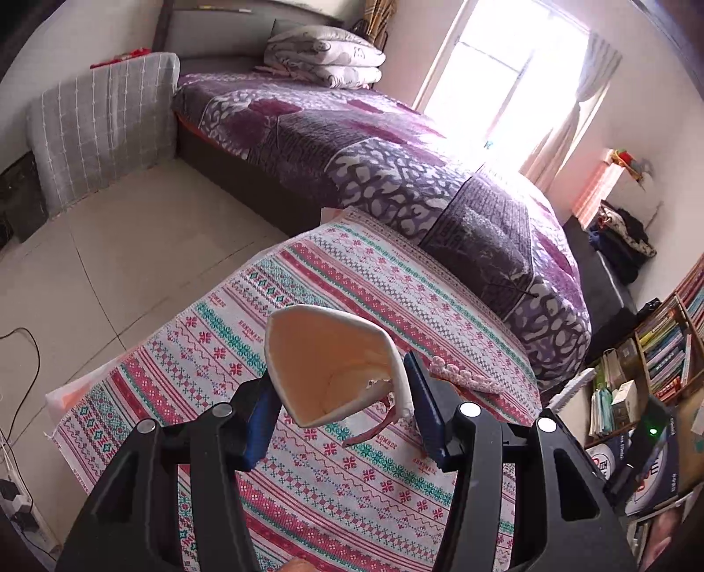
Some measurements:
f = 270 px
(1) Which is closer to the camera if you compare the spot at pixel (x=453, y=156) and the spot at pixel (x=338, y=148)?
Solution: the spot at pixel (x=338, y=148)
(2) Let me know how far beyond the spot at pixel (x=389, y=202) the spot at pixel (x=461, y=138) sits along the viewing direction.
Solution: about 81 centimetres
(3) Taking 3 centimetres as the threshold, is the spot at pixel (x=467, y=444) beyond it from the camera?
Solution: yes
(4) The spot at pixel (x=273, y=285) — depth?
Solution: about 38 centimetres
